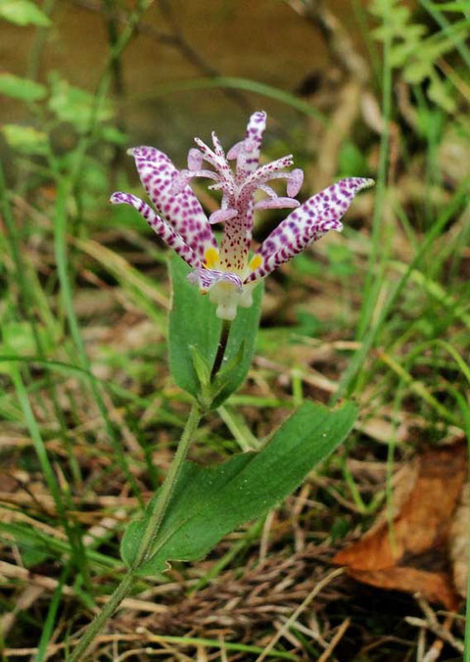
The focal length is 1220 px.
Q1. narrower than 22 mm, the toad lily flower?
A1. Nope.

